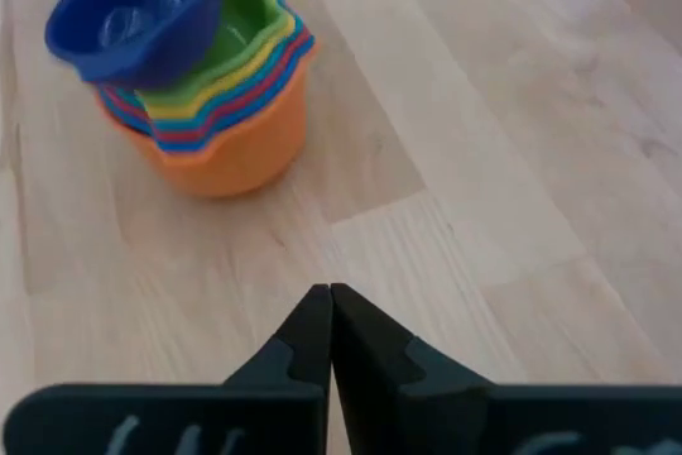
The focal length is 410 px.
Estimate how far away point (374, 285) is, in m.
0.168
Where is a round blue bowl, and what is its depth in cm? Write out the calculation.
Location: (143, 62)
Opposite edges: (47, 44), (210, 44)
Apparent size = 210 - 47 = 163 px
Real size ≈ 5.0 cm
Distance = focal length · real size / apparent size = 410 · 5.0 / 163 = 12.6 cm
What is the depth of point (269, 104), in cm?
14.6
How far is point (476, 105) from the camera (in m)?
0.195
